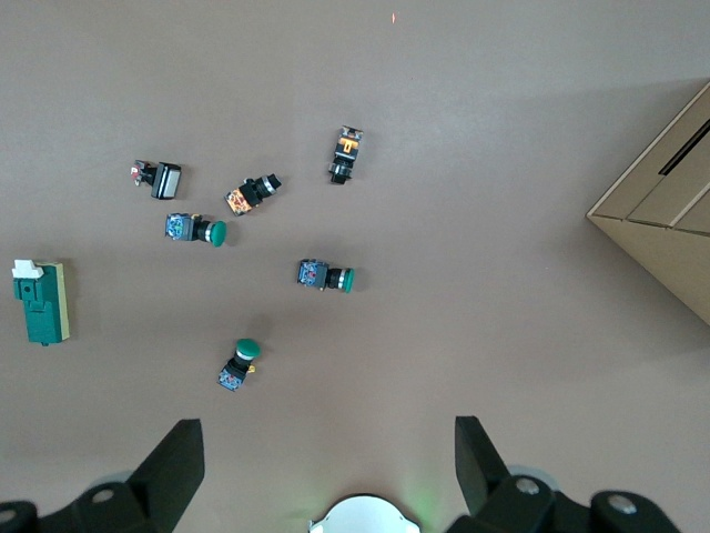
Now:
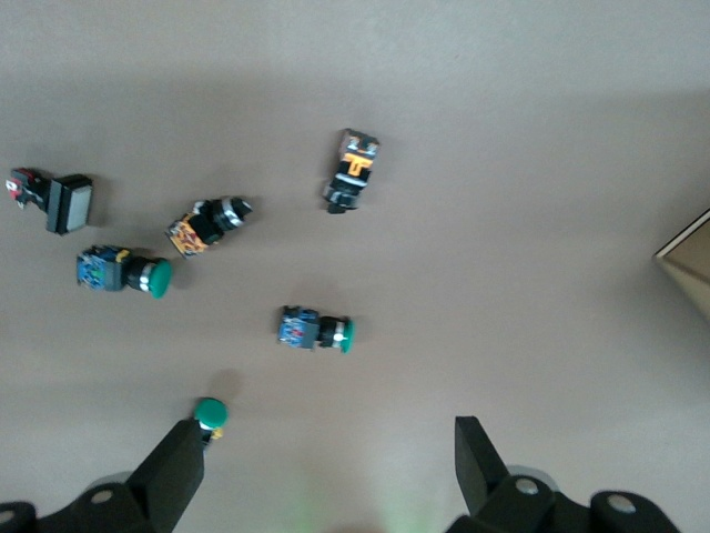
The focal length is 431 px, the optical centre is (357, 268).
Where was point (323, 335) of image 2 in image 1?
[330, 278]
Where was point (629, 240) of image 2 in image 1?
[562, 202]
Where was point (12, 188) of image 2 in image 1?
[134, 171]
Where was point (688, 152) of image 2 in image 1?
[591, 133]
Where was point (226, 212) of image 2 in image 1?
[265, 183]
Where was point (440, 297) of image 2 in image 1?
[419, 251]
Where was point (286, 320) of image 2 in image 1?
[304, 264]
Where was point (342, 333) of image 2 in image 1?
[344, 276]
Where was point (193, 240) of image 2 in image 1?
[242, 202]
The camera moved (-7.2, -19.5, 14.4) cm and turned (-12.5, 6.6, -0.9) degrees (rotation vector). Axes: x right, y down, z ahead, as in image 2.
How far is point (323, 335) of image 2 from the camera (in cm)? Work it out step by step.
Same point in image 1: (330, 278)
Lens distortion: small
Corrected for the turn = (330, 278) rotated by (12.5, -6.6, 0.9) degrees = (279, 181)
Disparity in y = 181 - 335 = -154 px
Pixels from centre = 181 - 268 = -87 px
Depth = (focal length · move down - pixels from centre · move ahead) / disparity = (431 · (-19.5) - (-87) · 14.4) / (-154) = (-8404.5 - (-1252.8)) / (-154) = -7151.7 / (-154) = 46.4 cm
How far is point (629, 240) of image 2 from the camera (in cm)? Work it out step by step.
Same point in image 1: (562, 202)
Lens distortion: small
Corrected for the turn = (562, 202) rotated by (12.5, -6.6, 0.9) degrees = (515, 109)
Disparity in y = 109 - 240 = -131 px
Pixels from centre = 109 - 268 = -159 px
Depth = (focal length · move down - pixels from centre · move ahead) / disparity = (431 · (-19.5) - (-159) · 14.4) / (-131) = (-8404.5 - (-2289.6)) / (-131) = -6114.9 / (-131) = 46.7 cm
